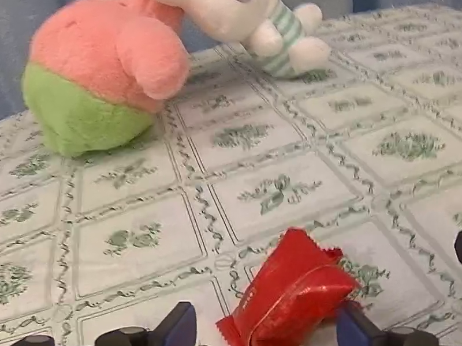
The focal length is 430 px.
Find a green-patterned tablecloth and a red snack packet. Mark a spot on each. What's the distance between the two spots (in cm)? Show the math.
Green-patterned tablecloth: pixel (140, 240), depth: about 26.7 cm
Red snack packet: pixel (290, 304), depth: about 17.5 cm
Gap in the image plane: about 9.2 cm
Depth gap = 26.7 - 17.5 = 9.2 cm
Distance = sqrt(gap in the image plane^2 + depth gap^2) = sqrt(9.2^2 + 9.2^2) = 13.0 cm
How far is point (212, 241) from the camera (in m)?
0.26
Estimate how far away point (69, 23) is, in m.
0.32
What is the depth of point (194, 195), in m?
0.30
